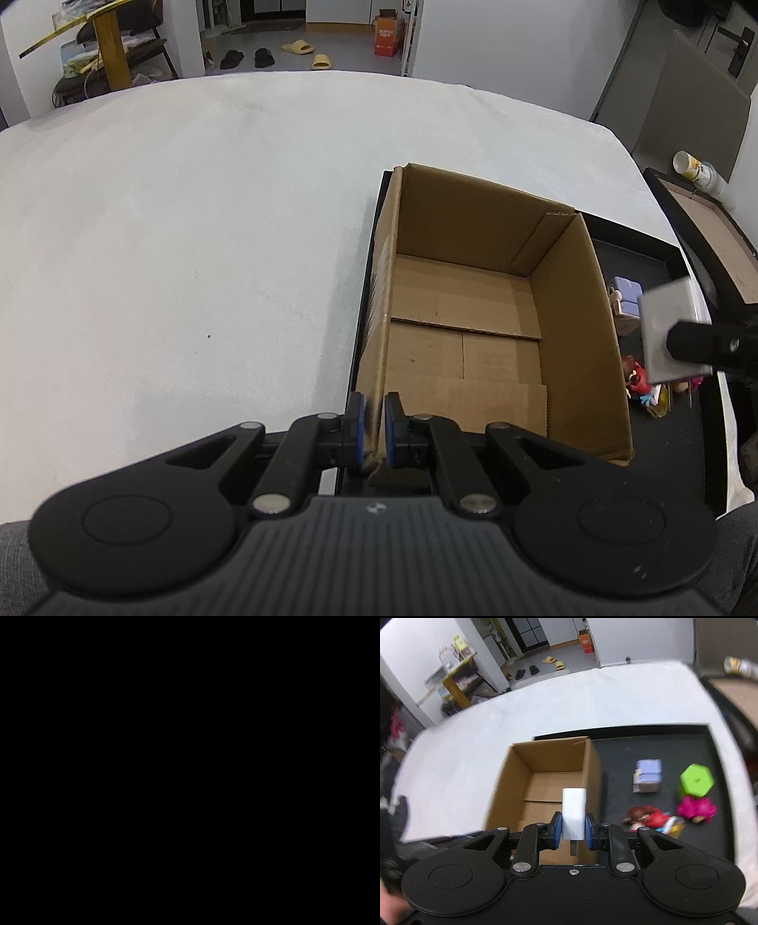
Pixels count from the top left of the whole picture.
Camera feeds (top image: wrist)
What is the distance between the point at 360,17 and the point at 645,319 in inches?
107.02

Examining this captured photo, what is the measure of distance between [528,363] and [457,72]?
58.89 inches

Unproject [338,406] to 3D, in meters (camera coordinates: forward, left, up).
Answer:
(0.248, 0.025, -0.064)

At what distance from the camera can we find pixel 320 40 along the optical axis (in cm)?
179.2

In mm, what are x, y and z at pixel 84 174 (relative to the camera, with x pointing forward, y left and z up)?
(378, 450, 223)

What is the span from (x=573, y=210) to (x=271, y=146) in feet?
1.191

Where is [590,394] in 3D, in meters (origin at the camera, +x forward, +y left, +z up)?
(0.201, -0.145, -0.051)

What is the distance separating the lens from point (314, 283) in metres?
0.301

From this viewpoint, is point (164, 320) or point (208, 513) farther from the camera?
point (164, 320)

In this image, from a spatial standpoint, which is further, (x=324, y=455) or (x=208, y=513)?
(x=324, y=455)

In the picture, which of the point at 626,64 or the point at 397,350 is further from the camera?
the point at 626,64

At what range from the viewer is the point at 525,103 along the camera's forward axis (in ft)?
1.817

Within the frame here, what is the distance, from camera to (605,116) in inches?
46.41

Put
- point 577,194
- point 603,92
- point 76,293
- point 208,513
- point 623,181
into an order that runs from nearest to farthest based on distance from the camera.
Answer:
point 208,513, point 76,293, point 577,194, point 623,181, point 603,92

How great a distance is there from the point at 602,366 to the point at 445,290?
0.470 feet

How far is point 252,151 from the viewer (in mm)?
401

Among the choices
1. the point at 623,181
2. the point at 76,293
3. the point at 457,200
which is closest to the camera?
the point at 457,200

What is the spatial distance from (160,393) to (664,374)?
331mm

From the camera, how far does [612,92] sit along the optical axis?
42.51 inches

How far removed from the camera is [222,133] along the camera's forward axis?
424 mm

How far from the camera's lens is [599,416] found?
0.186m

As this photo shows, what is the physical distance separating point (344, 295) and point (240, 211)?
154mm

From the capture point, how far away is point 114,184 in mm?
363
